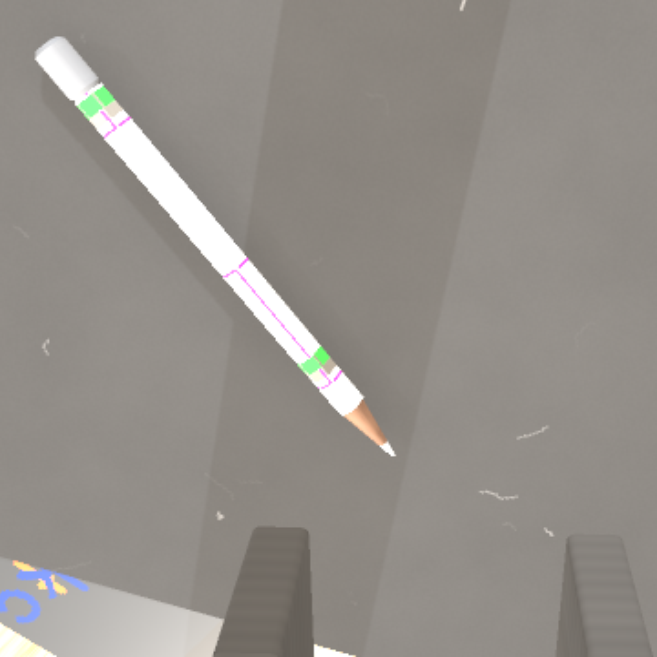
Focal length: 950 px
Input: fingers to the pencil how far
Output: 107 mm
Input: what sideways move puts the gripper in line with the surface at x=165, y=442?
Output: 72 mm to the left
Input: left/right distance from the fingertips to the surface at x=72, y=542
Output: 102 mm to the left
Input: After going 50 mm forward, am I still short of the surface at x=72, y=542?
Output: yes
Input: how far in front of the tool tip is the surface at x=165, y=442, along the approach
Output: 93 mm
